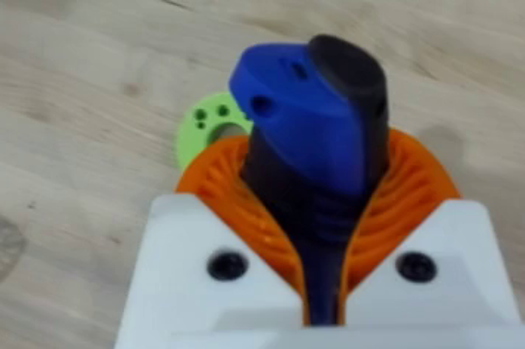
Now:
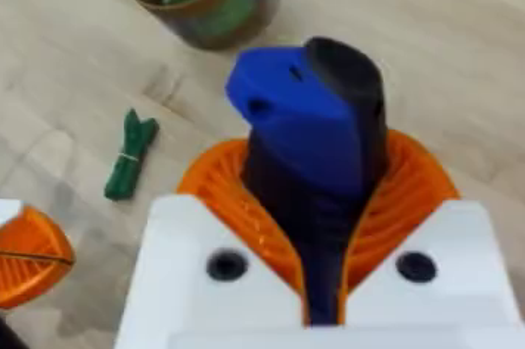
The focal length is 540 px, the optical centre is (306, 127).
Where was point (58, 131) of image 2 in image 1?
out of view
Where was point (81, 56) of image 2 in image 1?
out of view
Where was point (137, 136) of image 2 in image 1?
out of view
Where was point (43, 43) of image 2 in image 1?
out of view
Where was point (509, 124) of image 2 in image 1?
out of view
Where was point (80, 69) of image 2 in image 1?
out of view
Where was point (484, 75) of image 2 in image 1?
out of view
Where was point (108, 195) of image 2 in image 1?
out of view
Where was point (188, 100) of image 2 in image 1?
out of view
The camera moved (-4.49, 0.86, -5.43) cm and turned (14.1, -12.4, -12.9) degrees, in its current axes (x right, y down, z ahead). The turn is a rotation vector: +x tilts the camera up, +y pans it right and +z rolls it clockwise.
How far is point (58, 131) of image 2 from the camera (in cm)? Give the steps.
In image 1: out of view, so can't triangulate
Depth by eye ≈ 67.6 cm
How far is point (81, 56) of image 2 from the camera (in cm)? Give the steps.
In image 1: out of view, so can't triangulate
Depth by eye ≈ 71.7 cm
